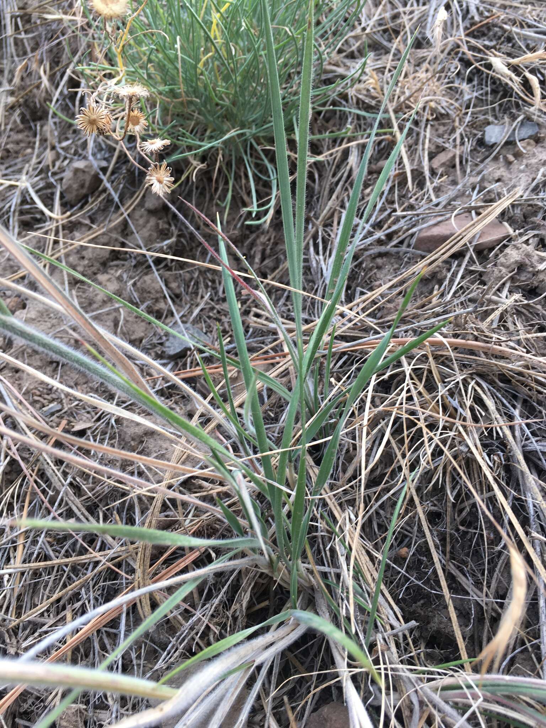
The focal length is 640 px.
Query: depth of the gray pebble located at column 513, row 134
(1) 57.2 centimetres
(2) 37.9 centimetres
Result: (2) 37.9 centimetres
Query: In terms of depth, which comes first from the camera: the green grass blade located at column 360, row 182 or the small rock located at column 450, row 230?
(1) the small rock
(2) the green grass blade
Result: (2) the green grass blade
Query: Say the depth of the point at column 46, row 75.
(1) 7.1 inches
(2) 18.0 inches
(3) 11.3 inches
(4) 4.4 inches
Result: (2) 18.0 inches
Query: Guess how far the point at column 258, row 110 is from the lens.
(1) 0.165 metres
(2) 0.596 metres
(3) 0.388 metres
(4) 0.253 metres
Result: (3) 0.388 metres
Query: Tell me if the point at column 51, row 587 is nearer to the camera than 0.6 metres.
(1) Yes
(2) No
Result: (1) Yes
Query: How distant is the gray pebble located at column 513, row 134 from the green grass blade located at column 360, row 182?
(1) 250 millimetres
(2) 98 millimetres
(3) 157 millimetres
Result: (3) 157 millimetres
